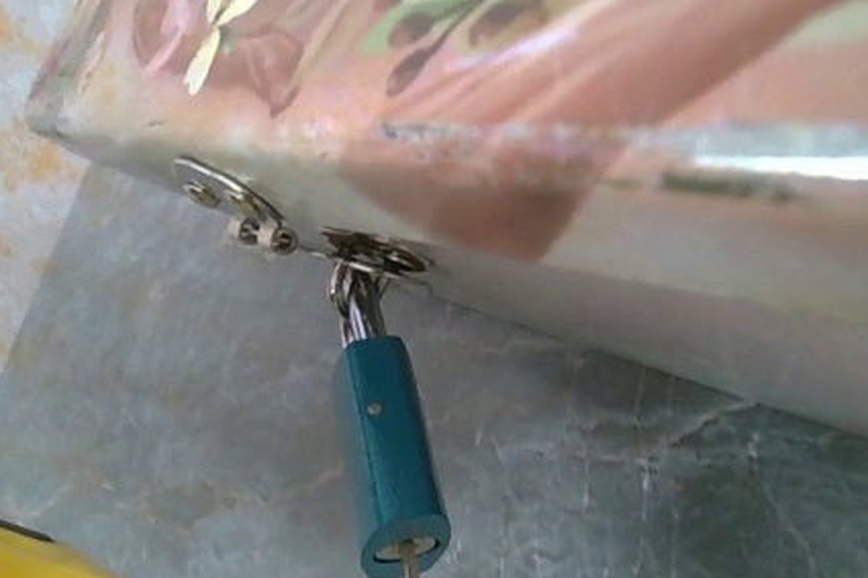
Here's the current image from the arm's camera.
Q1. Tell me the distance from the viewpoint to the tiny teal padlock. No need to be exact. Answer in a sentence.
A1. Relative to the camera, the tiny teal padlock sits at a depth of 90mm.

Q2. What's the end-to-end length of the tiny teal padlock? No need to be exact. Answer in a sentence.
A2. The object referred to as the tiny teal padlock is roughly 35mm long.

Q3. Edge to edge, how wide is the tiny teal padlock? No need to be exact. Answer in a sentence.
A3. The breadth of the tiny teal padlock is about 10mm.

